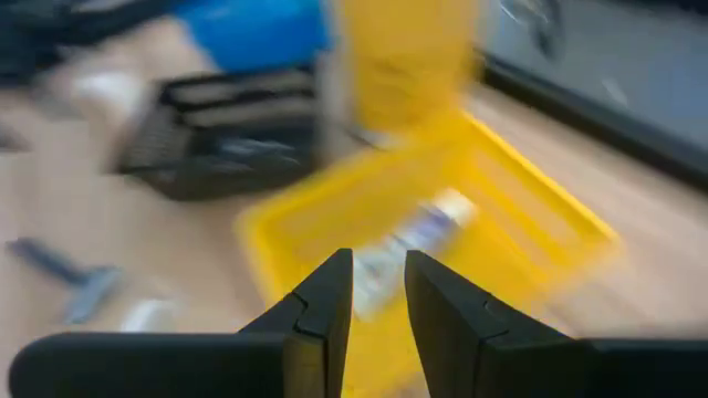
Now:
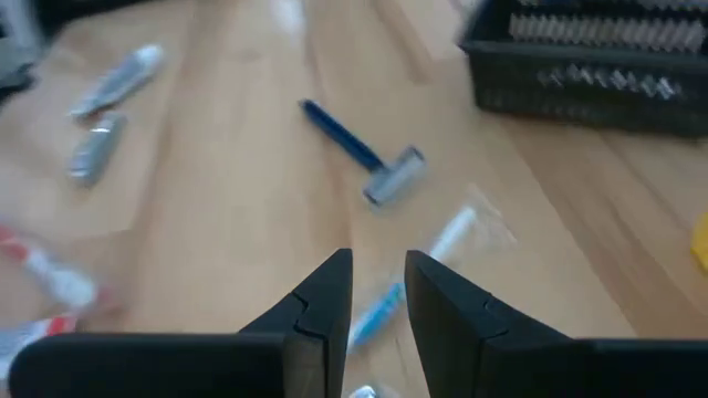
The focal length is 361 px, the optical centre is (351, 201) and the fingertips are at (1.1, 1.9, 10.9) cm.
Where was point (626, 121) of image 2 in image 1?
[268, 180]
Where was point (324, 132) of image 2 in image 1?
[23, 260]
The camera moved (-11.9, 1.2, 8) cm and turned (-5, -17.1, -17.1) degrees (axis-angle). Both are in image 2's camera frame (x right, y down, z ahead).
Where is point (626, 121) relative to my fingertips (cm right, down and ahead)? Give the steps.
Same point in image 1: (268, 180)
Lens distortion: small
Corrected for the turn = (268, 180) rotated by (5, 17.1, 17.1) degrees = (390, 142)
Parallax in x = 390 - 626 = -236 px
Pixels from centre = 390 - 351 = 39 px
Depth = (focal length * move right - pixels from centre * move ahead) / parallax = (361 * (-11.9) - 39 * 8) / (-236) = (-4295.9 - 312) / (-236) = -4607.9 / (-236) = 19.5 cm
Right of the camera ~ 15.1 cm
Down from the camera ~ -4.4 cm
From the fingertips = (right, down, depth) - fingertips = (15.1, -4.4, 19.5) - (1.1, 1.9, 10.9) = (14.0, -6.3, 8.6) cm
Between the fingers? no
